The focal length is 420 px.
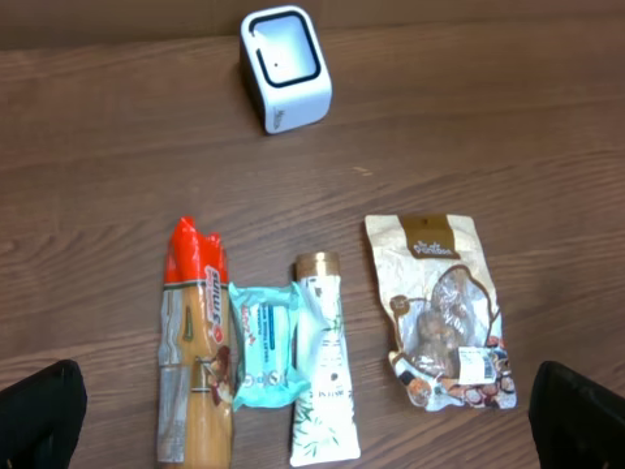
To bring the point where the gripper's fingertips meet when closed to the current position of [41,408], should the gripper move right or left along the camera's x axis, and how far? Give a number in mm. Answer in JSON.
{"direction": "left", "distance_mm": 45}

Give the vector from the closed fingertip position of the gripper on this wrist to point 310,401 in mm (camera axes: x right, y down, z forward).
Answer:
(1, 131, 321)

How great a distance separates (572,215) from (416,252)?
26.6cm

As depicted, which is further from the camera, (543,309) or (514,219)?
(514,219)

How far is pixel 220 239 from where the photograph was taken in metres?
0.482

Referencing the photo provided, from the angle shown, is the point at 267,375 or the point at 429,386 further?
the point at 429,386

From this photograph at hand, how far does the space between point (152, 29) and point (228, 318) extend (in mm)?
398

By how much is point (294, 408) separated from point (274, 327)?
9.0 cm

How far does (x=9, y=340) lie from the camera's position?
0.410 meters

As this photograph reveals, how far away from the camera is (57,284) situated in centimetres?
43.6

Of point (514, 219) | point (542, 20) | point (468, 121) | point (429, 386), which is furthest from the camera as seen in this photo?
point (542, 20)

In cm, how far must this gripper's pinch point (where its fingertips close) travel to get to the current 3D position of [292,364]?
35.4

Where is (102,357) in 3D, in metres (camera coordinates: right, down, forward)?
(-0.214, 0.125, 0.421)

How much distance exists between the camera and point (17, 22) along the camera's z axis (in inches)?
19.74

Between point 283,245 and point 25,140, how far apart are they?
32.6 centimetres

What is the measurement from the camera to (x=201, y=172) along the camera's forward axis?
50.9 cm

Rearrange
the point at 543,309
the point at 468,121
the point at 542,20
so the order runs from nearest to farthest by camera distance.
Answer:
the point at 543,309 → the point at 468,121 → the point at 542,20

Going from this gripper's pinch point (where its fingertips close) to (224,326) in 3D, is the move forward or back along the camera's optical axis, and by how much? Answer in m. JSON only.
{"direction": "forward", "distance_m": 0.326}

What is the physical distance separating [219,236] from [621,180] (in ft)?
1.945

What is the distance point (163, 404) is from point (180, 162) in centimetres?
27.5

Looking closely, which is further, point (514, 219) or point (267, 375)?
point (514, 219)

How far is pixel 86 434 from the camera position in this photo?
0.397m

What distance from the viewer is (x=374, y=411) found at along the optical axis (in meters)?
0.457

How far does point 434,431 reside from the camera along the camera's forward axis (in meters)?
0.462

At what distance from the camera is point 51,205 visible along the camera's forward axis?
1.516 feet

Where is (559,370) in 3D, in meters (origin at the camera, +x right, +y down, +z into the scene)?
(0.048, 0.027, 0.083)

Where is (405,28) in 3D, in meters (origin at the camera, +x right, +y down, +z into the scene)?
(0.143, -0.318, 0.654)
